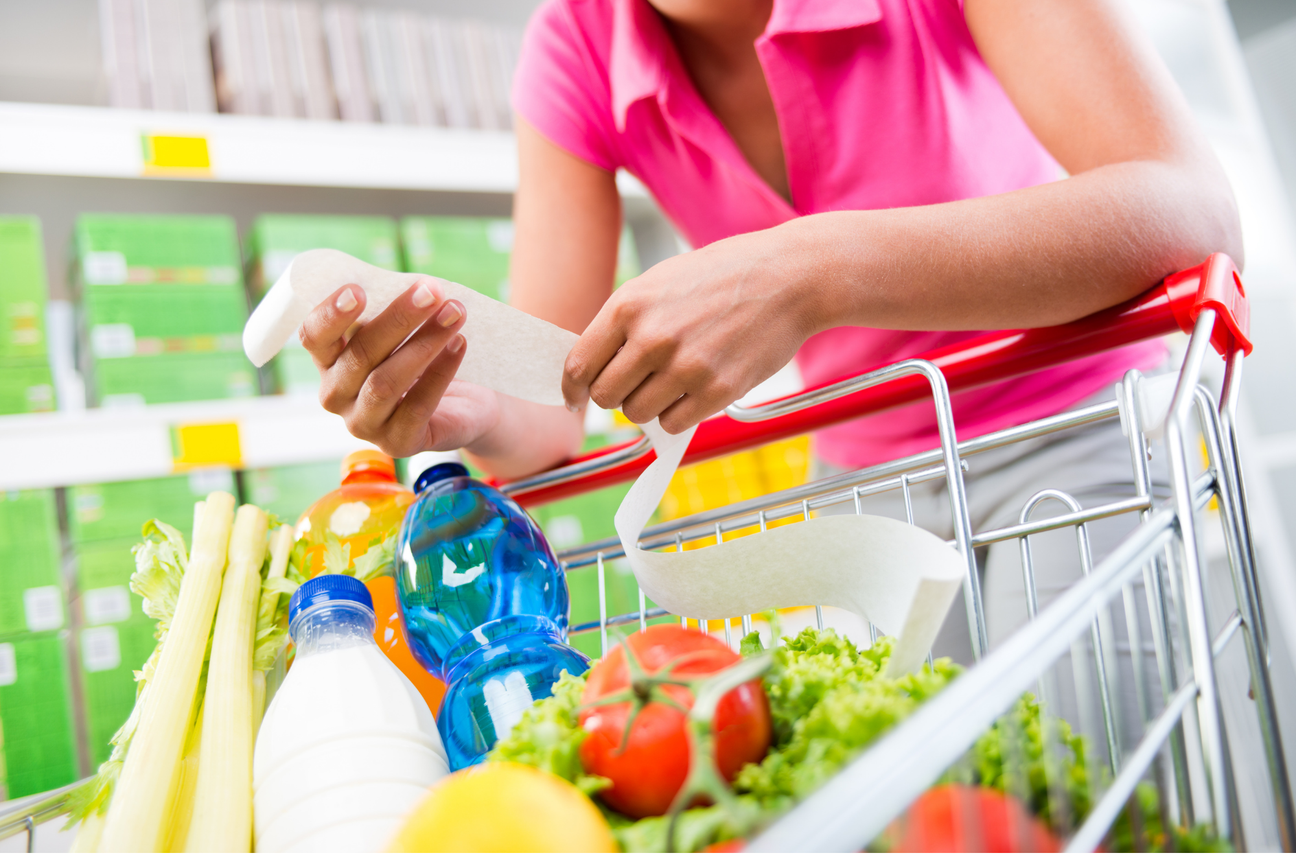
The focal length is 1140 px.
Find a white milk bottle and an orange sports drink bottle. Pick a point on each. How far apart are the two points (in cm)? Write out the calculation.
White milk bottle: pixel (341, 733), depth ~ 55.5 cm
Orange sports drink bottle: pixel (368, 551), depth ~ 77.7 cm
Gap across the image ~ 7.7 cm
Depth gap = 77.7 - 55.5 = 22.2 cm
Total distance = sqrt(gap across the image**2 + depth gap**2) = sqrt(7.7**2 + 22.2**2) = 23.5 cm
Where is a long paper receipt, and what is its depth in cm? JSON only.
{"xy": [694, 576], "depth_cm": 68.5}
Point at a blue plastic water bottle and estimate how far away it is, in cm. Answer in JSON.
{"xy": [479, 606], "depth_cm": 70.6}
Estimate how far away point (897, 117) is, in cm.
101.4
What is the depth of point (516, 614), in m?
0.715
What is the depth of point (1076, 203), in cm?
72.7
